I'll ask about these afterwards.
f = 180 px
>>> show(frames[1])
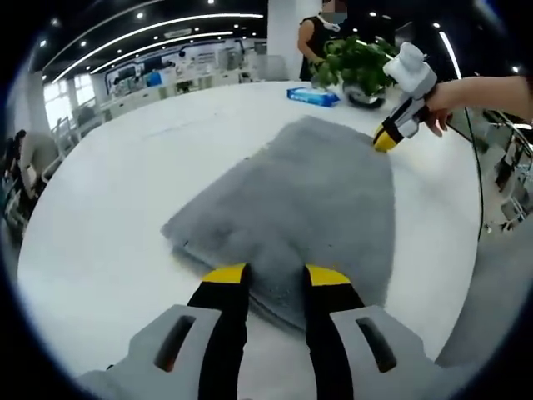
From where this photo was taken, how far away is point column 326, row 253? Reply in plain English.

It's about 0.130 meters away.

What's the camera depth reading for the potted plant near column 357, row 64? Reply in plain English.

Its depth is about 0.435 meters.

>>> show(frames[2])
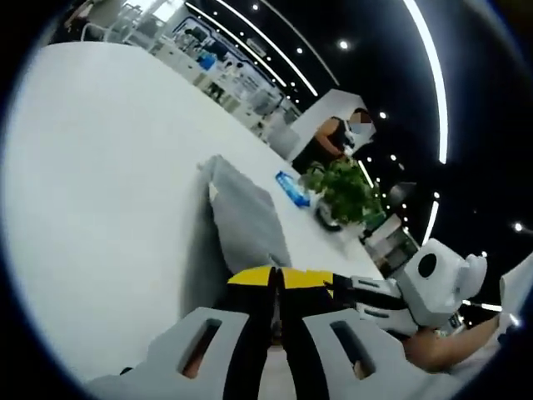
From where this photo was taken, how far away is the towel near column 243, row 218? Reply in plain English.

Somewhere near 0.239 meters.

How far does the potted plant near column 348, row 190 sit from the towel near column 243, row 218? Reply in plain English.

roughly 0.576 meters

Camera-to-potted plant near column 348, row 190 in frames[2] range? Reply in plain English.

Approximately 0.692 meters.

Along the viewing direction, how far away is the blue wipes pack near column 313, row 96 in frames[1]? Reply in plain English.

Its depth is about 0.504 meters.

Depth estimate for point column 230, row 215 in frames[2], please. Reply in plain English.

It's roughly 0.220 meters from the lens.

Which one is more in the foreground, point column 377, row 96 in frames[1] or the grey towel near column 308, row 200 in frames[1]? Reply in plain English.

Going with the grey towel near column 308, row 200 in frames[1].

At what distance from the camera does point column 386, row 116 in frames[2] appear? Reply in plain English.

It's 3.099 meters away.

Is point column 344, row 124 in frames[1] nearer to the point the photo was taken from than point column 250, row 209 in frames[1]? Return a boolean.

false

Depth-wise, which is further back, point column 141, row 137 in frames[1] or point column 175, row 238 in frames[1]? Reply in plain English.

I think point column 141, row 137 in frames[1].

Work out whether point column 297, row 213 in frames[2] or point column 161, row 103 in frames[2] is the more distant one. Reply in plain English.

Point column 297, row 213 in frames[2] is the more distant one.

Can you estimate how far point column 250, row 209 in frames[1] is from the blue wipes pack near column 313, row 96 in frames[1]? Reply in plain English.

That's roughly 0.505 meters.

